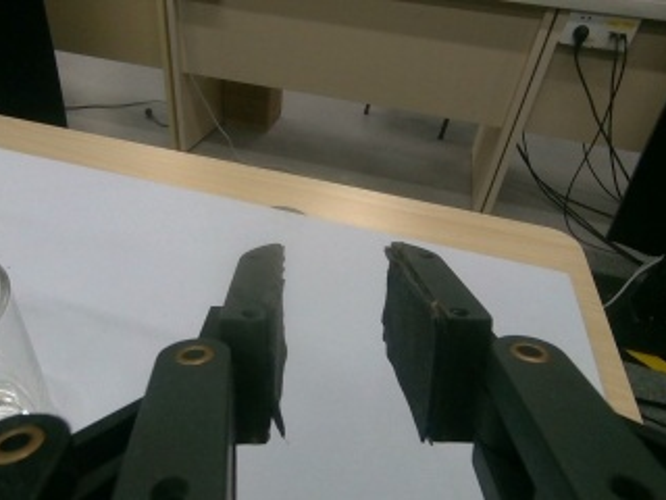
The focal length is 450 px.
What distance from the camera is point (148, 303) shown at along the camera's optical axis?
0.26 metres

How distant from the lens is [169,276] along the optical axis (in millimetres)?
283

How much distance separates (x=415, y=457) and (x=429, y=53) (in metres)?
1.41

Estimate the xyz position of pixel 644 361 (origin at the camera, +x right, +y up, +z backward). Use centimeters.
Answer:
(80.7, -29.1, -124.4)

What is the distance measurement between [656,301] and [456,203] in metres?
0.70

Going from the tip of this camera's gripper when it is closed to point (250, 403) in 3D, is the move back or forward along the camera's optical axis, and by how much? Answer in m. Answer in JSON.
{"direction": "back", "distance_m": 0.035}

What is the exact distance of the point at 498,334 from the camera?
27.8 centimetres

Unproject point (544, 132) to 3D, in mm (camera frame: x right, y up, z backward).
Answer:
(662, 372, -1484)

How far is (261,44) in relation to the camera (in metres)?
1.50

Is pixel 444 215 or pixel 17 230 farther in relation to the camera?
pixel 444 215

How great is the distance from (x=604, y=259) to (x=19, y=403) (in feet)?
5.63

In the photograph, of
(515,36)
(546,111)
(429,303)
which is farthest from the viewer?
(546,111)

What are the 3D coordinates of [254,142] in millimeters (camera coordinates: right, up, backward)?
(-349, 475, -1985)

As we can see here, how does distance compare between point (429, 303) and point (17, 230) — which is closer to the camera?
point (429, 303)

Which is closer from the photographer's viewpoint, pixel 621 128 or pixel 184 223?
pixel 184 223

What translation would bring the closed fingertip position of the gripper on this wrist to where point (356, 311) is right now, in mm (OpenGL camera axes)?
(15, -31, -165)

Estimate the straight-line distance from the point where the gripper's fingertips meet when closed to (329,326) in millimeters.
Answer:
158

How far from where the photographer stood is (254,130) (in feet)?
6.82

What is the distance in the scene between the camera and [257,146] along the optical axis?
1950mm

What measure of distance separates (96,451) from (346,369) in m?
0.19

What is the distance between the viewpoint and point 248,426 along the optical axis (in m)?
0.08

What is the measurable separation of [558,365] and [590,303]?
0.31 m

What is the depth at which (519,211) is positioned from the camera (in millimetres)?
1742

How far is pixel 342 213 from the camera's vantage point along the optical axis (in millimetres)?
402

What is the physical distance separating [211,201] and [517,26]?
1290mm

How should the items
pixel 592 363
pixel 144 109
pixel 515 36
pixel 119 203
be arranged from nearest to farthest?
pixel 592 363 < pixel 119 203 < pixel 515 36 < pixel 144 109

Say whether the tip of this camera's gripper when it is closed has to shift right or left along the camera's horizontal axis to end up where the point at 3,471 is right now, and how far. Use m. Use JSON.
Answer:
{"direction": "left", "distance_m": 0.036}
